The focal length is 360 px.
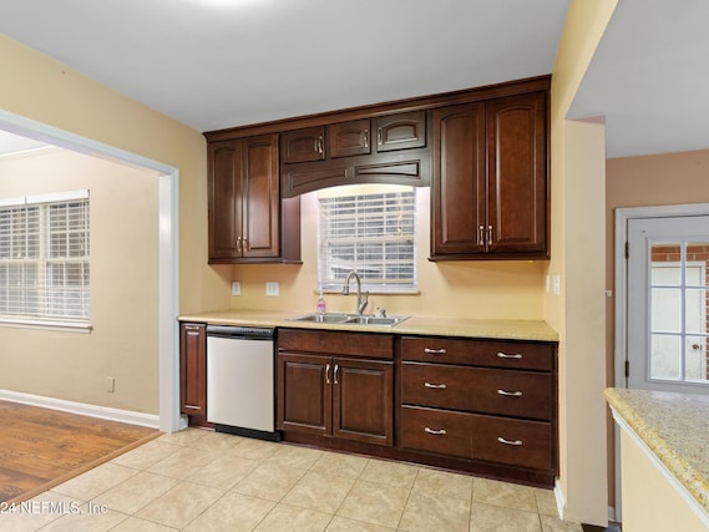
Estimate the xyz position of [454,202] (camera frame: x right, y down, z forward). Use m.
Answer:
(0.71, -0.45, 2.51)

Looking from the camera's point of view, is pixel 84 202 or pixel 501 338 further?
pixel 84 202

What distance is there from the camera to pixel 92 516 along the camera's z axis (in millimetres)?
1967

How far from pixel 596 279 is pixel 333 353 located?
1.67 metres

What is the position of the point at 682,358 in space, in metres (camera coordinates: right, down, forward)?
(2.23, 0.63, 2.35)

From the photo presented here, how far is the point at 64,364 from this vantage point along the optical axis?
3553 millimetres

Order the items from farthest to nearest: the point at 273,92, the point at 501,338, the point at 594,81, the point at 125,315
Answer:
the point at 125,315 → the point at 273,92 → the point at 501,338 → the point at 594,81

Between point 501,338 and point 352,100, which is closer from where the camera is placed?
point 501,338

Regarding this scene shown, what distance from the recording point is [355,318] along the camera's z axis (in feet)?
9.93

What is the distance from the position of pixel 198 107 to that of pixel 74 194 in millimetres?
1699

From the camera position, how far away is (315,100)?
2649 millimetres

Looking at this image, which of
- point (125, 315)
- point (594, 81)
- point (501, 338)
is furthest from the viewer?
point (125, 315)

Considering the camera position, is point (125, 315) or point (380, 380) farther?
point (125, 315)

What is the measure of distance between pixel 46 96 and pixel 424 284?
2.75 metres

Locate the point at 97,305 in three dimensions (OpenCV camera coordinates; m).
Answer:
(-2.35, 0.37, 3.42)

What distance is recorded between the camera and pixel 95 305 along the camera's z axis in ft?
11.2

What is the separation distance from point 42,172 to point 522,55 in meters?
4.38

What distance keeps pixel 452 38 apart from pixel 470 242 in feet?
4.02

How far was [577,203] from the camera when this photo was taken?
182cm

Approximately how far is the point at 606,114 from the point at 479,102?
0.86m

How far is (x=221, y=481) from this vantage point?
2.26m

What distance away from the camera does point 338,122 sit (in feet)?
9.31

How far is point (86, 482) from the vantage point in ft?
7.50
